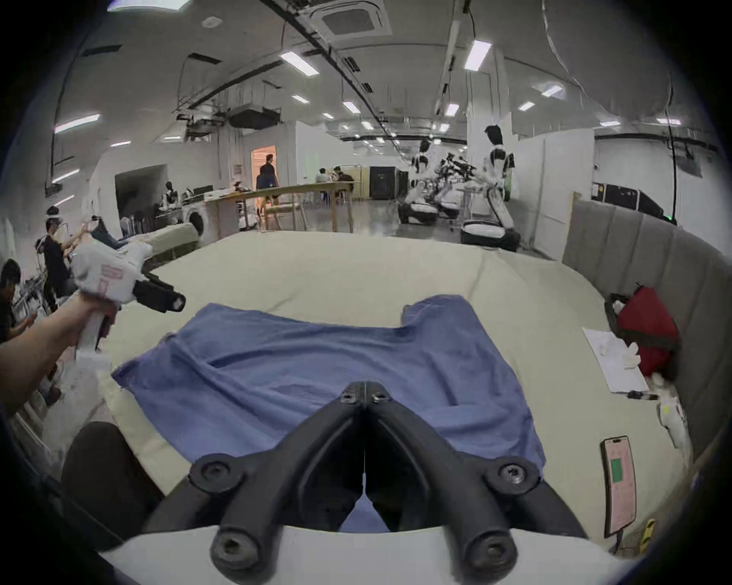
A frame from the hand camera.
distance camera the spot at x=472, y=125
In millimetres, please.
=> Approximately 3984 mm.
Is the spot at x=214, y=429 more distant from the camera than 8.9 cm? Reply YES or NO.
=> YES.
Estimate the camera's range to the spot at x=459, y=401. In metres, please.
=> Approximately 0.245 m.
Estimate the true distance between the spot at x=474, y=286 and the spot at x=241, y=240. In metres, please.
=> Approximately 1.218 m.
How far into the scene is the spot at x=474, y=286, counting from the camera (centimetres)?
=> Approximately 56.1 cm.
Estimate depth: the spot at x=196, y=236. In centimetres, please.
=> Approximately 167.9 cm.
